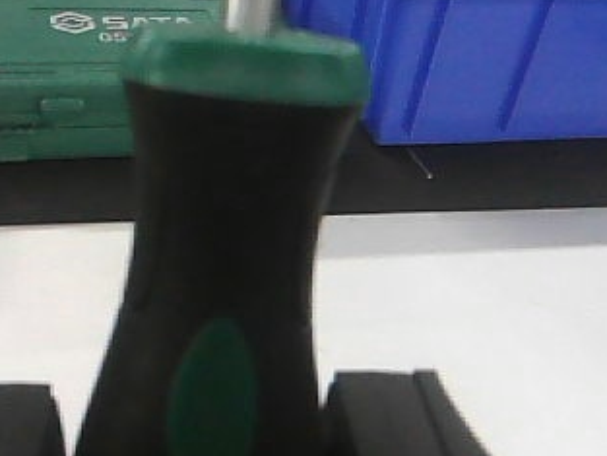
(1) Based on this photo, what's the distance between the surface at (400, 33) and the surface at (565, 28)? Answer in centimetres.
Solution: 15.7 centimeters
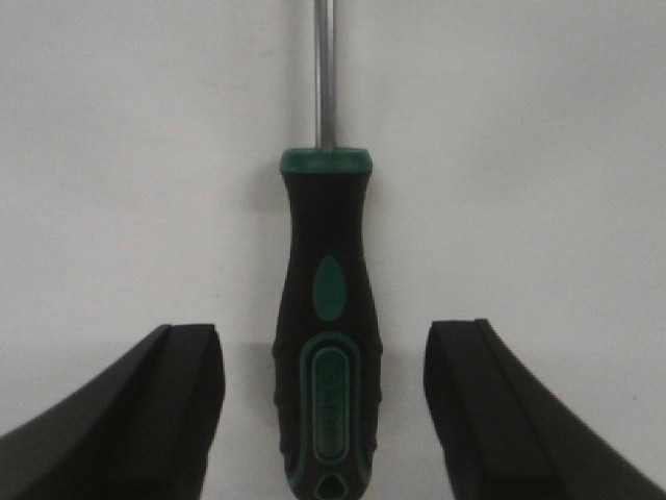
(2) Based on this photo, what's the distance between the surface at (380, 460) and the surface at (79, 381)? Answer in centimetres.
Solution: 10.7 centimeters
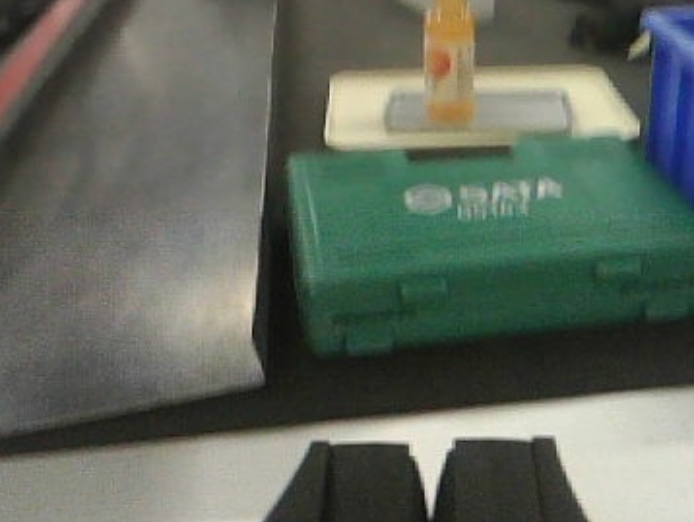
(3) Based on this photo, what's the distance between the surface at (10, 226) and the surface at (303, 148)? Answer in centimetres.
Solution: 34.3 centimeters
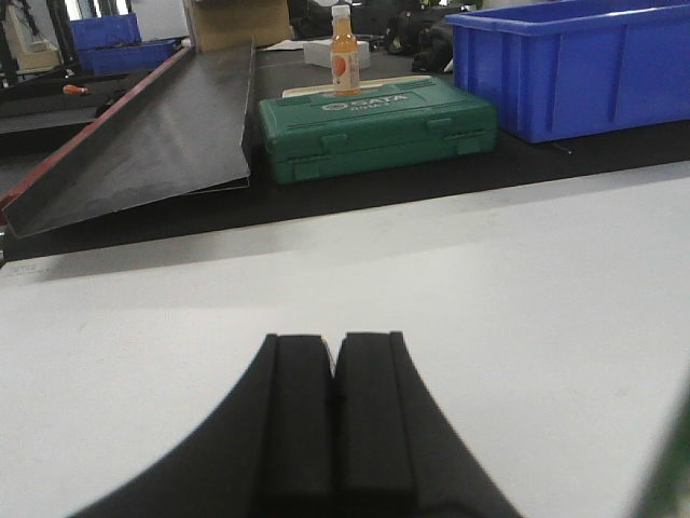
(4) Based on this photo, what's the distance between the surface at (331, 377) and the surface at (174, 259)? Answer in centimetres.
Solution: 61.1 centimeters
